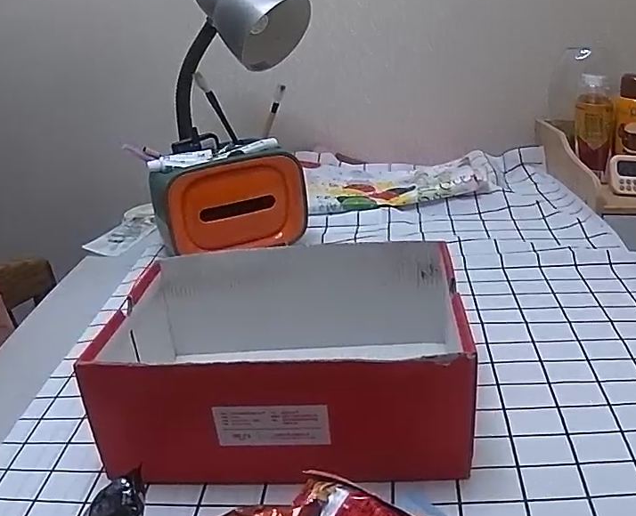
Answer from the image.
- Depth estimate for the point at (326, 254), please. (Unit: cm)
= 63
- Check: the point at (132, 50) nearer than 59 centimeters to camera? Write 1 for yes and 0 for no.
= 0
- Does the point at (407, 12) appear deeper in the image than the point at (633, 276)? Write 1 for yes and 0 for no.
= 1
- Would the point at (57, 162) be more than 50 centimeters from the camera in this shot? Write 1 for yes and 0 for no.
= 1
- Checking: how far is the point at (50, 228) from my camera right now (cm)?
= 136
- Estimate, in the real 3D scene, the distance from the point at (57, 162) to the point at (50, 228). (Unit: cm)
= 15
- How far apart are the point at (407, 12) and the point at (518, 129) in real space, point to point (cm)?
= 31
- Quick one: depth of the point at (518, 129) (cm)?
= 125
